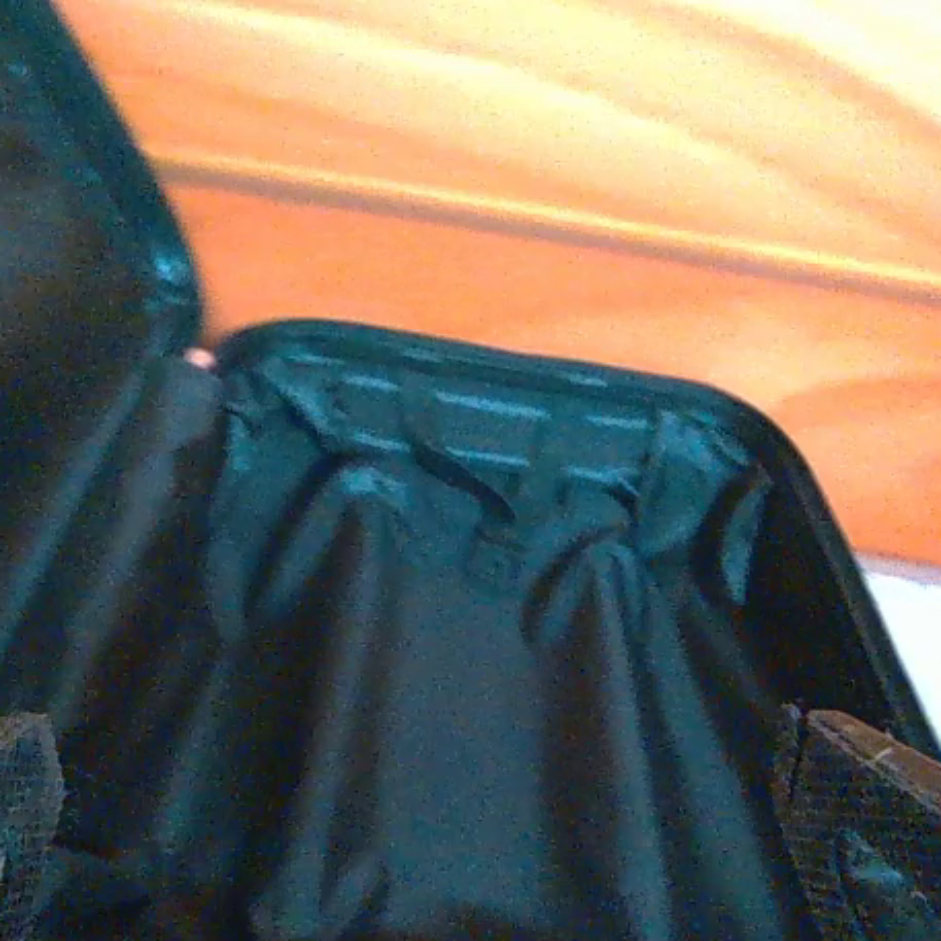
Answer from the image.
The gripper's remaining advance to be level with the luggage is 25.4 cm.
